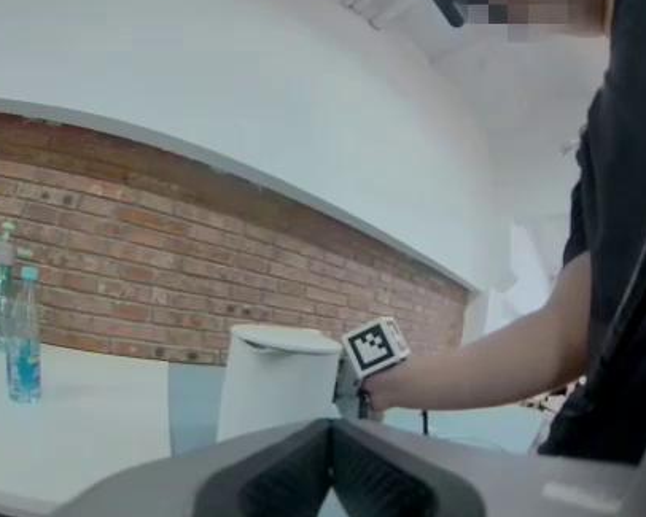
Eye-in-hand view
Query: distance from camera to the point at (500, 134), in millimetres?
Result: 2124 millimetres
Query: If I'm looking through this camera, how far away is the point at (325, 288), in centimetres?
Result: 105.7 centimetres
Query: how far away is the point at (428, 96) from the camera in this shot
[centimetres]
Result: 160.3 centimetres
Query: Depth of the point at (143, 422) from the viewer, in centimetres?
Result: 29.5 centimetres
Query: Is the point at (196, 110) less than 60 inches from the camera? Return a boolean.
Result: true
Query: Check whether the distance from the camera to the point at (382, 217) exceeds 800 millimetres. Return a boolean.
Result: true
